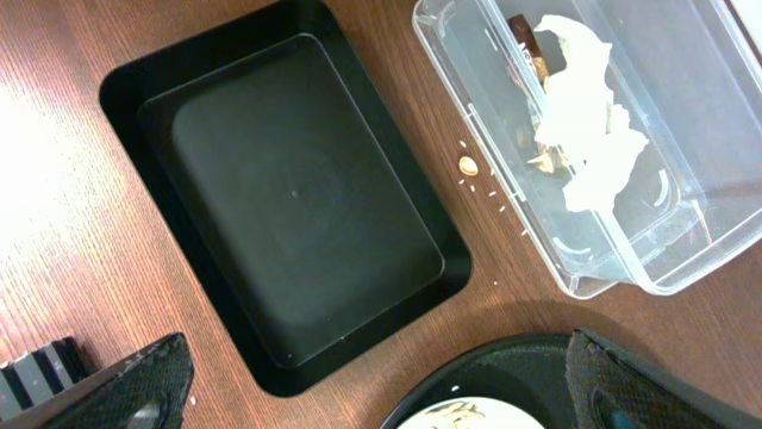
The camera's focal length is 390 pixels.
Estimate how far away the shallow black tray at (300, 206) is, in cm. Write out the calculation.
Actual size: about 28.0 cm
Edges: (200, 34), (377, 341)
Size in the image = sqrt((377 - 200)^2 + (341 - 34)^2) = 354 px
Depth = focal length * actual size / size in the image = 390 * 28.0 / 354 = 30.8 cm
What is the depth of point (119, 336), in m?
0.293
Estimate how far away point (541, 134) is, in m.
0.332
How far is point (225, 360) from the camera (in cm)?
30.5
